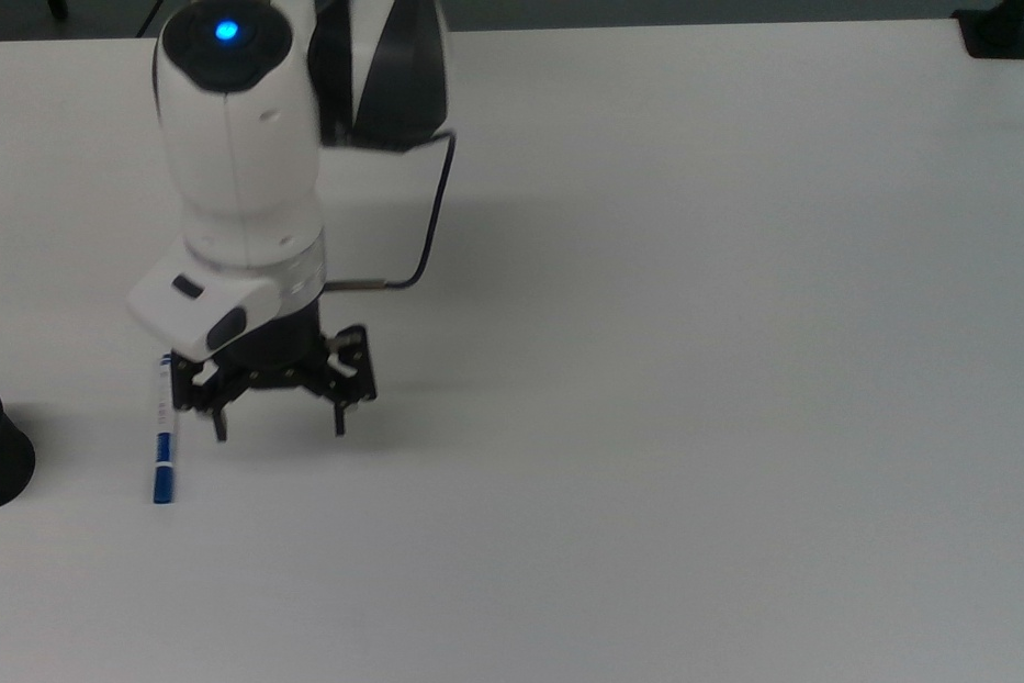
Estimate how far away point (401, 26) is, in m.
0.571
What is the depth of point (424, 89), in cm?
58.1
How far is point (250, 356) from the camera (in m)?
0.649
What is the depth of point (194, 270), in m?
0.590
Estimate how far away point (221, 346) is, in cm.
59.1
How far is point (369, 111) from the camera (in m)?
0.589
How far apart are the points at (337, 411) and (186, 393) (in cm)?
11.4
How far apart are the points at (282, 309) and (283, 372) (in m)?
0.092
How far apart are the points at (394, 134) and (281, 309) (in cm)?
12.9
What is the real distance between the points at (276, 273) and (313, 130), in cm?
9.0
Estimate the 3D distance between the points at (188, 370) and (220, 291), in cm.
12.7
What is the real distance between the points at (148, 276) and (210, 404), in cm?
15.0
